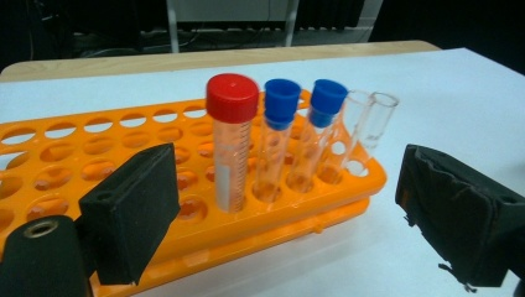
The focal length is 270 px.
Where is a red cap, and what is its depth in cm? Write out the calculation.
Pixel: (232, 89)
Opposite edges: (207, 96), (258, 100)
Apparent size = sqrt((258 - 207)**2 + (100 - 96)**2) = 51 px
Actual size ~ 1.9 cm
Distance from the camera = focal length * actual size / apparent size = 270 * 1.9 / 51 = 10.1 cm
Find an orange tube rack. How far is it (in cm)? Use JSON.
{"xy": [65, 151], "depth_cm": 16.9}
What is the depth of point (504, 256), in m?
0.060
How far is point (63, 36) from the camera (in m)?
1.475
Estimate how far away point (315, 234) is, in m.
0.196
